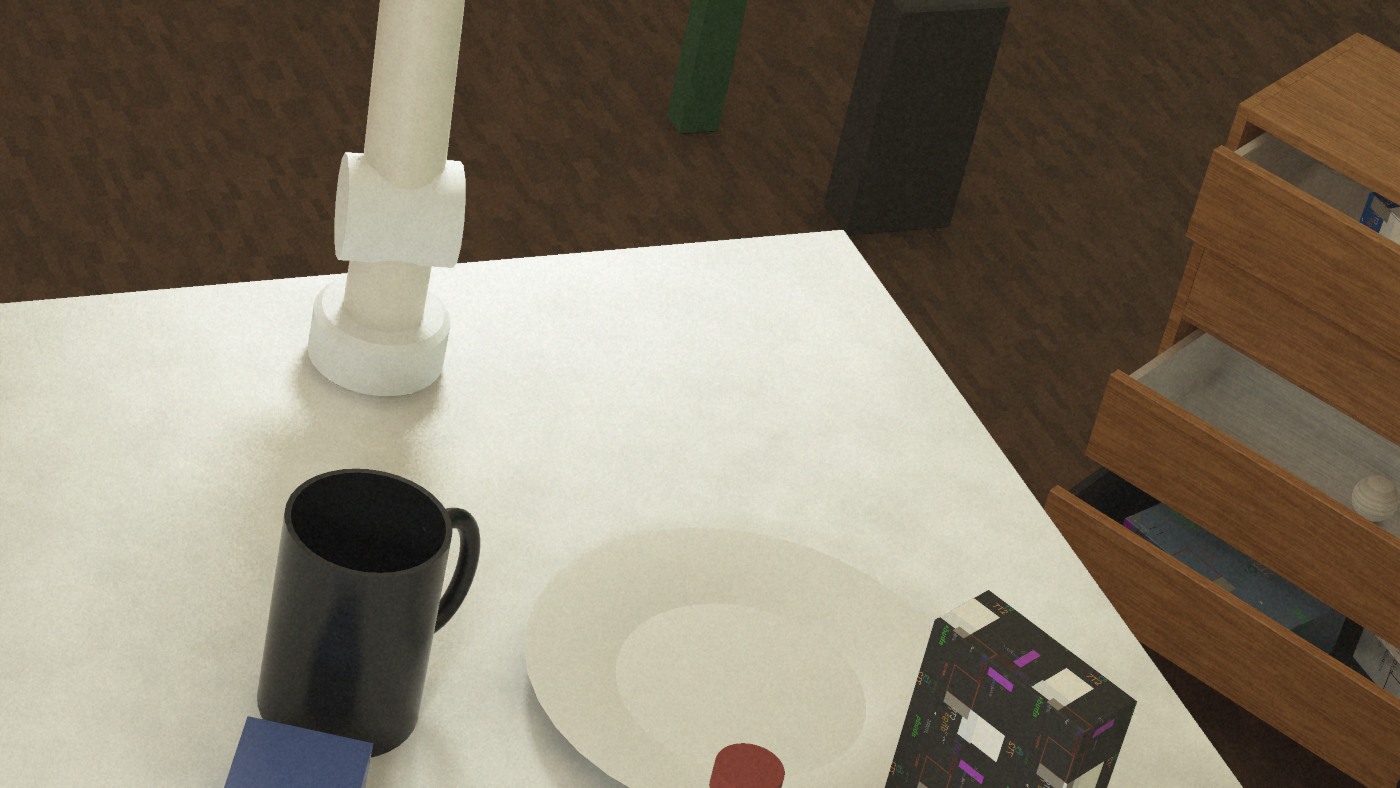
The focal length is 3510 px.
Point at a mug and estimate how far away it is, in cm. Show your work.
Position in the image: (355, 621)
Opposite edges: (313, 729), (402, 477)
Size in the image = √((402 − 313)² + (729 − 477)²) = 267 px
Physical size ≈ 12.5 cm
Distance from the camera = focal length × physical size ÷ size in the image = 3510 × 12.5 ÷ 267 = 164.3 cm
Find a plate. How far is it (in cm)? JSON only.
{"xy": [724, 659], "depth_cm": 175.6}
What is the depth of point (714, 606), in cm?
178.8
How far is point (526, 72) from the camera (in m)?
3.76
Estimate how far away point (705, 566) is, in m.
1.80
